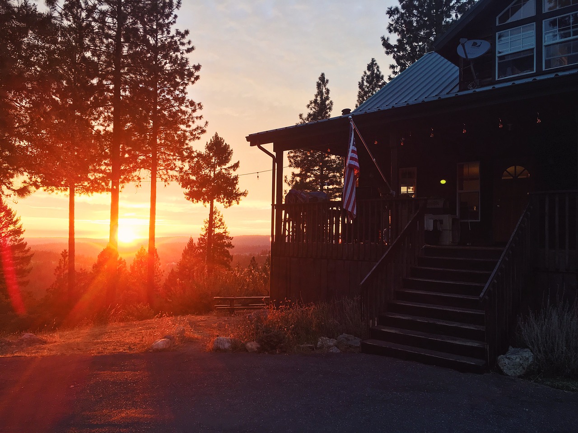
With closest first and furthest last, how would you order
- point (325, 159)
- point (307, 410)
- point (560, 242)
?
point (307, 410), point (560, 242), point (325, 159)

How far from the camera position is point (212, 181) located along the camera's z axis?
38438mm

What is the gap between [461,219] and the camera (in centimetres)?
1255

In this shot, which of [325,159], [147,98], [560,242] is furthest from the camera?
[325,159]

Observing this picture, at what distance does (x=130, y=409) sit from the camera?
4.96 metres

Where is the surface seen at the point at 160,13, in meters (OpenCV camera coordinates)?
(-6.92, -10.89, 23.66)

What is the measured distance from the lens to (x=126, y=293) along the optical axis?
2475 cm

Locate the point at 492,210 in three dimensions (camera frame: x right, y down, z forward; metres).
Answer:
(5.57, -0.17, 12.04)

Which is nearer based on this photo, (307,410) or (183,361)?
(307,410)

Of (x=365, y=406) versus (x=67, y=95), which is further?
(x=67, y=95)

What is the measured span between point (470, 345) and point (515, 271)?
72.5 inches

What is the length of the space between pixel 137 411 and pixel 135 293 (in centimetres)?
2130

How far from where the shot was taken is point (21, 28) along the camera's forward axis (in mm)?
14430

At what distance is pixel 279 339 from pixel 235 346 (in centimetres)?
82

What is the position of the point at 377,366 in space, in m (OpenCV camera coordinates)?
(1.31, 2.23, 6.56)

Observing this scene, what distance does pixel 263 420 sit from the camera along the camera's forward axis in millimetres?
4629

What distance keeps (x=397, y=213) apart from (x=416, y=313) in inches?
112

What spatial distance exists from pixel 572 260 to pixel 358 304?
13.6 feet

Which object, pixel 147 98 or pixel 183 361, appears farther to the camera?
pixel 147 98

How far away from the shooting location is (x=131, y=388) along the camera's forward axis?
571 centimetres

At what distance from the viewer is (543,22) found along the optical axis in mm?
10641

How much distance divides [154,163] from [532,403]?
70.7ft

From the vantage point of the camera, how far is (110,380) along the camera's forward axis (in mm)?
6082
